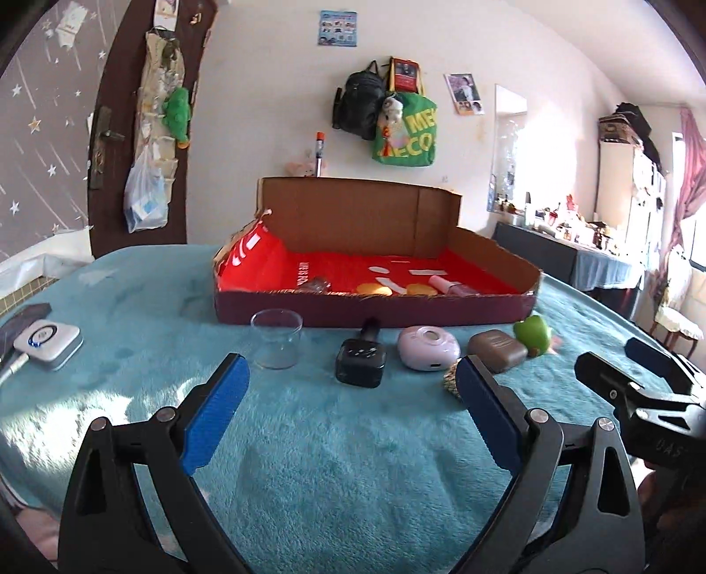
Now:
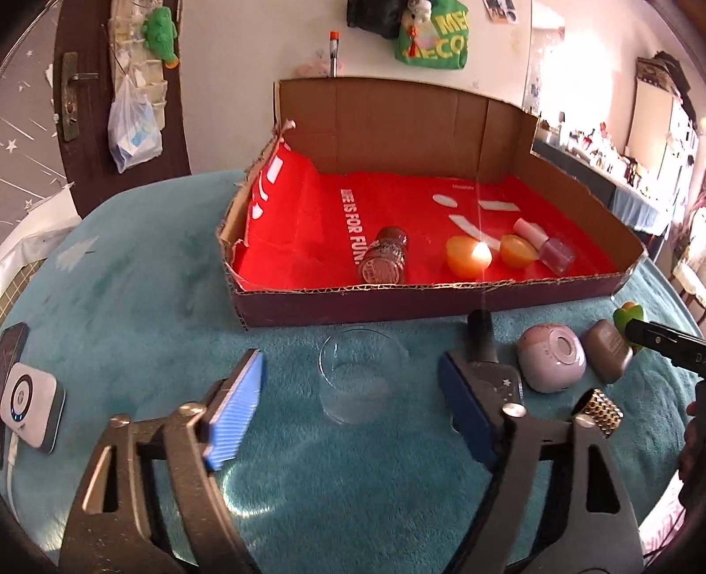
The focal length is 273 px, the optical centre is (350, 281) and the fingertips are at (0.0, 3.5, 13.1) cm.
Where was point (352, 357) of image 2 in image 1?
[281, 339]
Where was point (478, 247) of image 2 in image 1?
[383, 288]
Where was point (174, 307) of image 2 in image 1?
[173, 311]
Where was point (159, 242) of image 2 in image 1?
[165, 281]
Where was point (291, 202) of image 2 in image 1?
[261, 262]
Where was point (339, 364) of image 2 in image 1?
[272, 342]
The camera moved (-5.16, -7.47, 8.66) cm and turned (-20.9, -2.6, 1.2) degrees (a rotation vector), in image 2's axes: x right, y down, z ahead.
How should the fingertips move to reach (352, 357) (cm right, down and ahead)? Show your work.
Same point in image 1: (281, 339)
Lens distortion: small
Corrected for the turn = (281, 339) rotated by (20.9, 2.6, -1.2) degrees = (295, 239)
Disparity in y = 239 - 357 = -118 px
Pixels from centre = 239 - 281 = -42 px
Depth = (focal length · move down - pixels from centre · move ahead) / disparity = (273 · (-7.47) - (-42) · 8.66) / (-118) = (-2039.31 - (-363.72)) / (-118) = -1675.59 / (-118) = 14.2 cm
Right of the camera = (x - centre x) · depth / focal length = (352 - 350) · 14.2 / 273 = 0.1 cm
Down from the camera = (y - centre y) · depth / focal length = (357 - 281) · 14.2 / 273 = 4.0 cm
From the fingertips = (right, down, depth) - fingertips = (0.1, 4.0, 14.2) - (0.0, 3.5, 13.1) = (0.1, 0.5, 1.1) cm
Between the fingers? maybe
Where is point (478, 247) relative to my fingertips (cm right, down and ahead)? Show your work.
Same point in image 1: (383, 288)
Lens distortion: too large to triangulate
Estimated depth ≈ 19.3 cm
Right of the camera ≈ 9.9 cm
Down from the camera ≈ -2.7 cm
From the fingertips = (right, down, depth) - fingertips = (9.9, -2.7, 19.3) - (0.0, 3.5, 13.1) = (9.9, -6.2, 6.2) cm
Between the fingers? no
